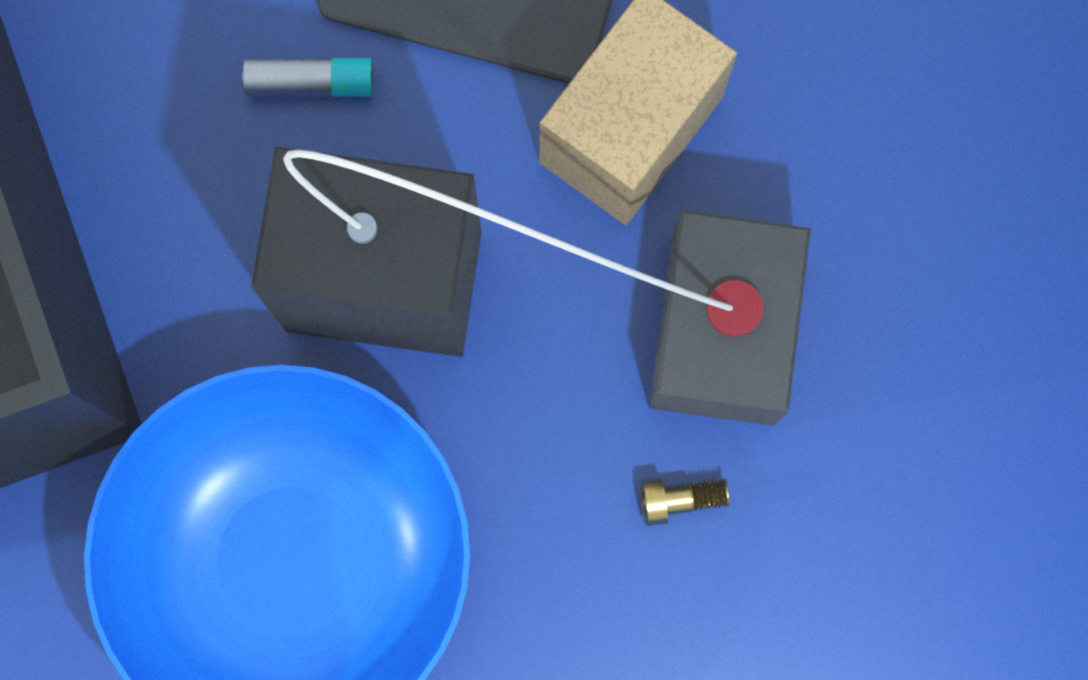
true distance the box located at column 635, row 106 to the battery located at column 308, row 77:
19 cm
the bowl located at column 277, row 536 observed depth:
103 cm
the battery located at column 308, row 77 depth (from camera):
106 cm
